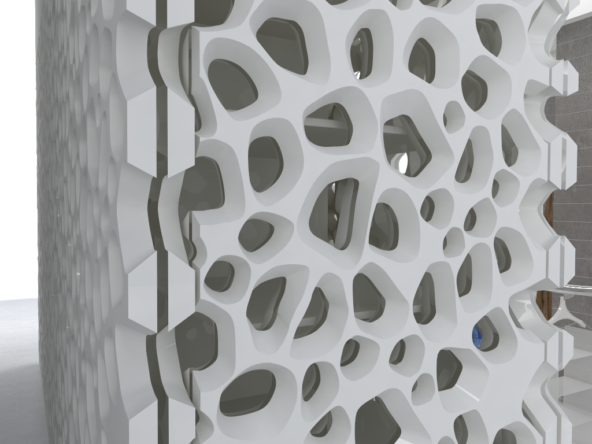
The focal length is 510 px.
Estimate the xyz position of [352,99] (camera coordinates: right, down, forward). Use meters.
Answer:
(0.13, -0.27, 1.14)

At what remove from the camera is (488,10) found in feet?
4.36

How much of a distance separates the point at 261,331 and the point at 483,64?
0.88m

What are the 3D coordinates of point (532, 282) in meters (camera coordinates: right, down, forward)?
(0.65, 0.17, 1.40)

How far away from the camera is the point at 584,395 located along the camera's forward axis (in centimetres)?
307

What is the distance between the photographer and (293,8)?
3.47ft

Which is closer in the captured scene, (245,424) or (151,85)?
(151,85)

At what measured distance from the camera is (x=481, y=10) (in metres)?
1.31

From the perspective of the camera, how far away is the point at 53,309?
2984mm

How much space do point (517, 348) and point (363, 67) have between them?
0.85 metres

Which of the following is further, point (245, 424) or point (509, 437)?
point (509, 437)

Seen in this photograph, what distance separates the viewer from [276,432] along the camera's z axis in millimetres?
1046

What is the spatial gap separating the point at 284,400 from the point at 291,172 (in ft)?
1.57

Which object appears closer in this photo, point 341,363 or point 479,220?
point 341,363

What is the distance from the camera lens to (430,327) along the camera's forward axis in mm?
1284

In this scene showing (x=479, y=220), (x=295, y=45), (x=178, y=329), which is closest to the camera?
(x=479, y=220)

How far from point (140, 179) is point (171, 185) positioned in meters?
0.06

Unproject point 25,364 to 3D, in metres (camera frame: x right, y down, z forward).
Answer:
(-2.80, 1.47, 5.30)

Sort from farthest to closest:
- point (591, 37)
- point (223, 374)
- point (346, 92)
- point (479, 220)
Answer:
point (591, 37) > point (479, 220) > point (346, 92) > point (223, 374)

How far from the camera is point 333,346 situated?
1104mm

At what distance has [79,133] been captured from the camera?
62.0 inches

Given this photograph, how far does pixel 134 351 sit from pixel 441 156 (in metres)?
0.84

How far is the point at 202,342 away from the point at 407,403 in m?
0.95
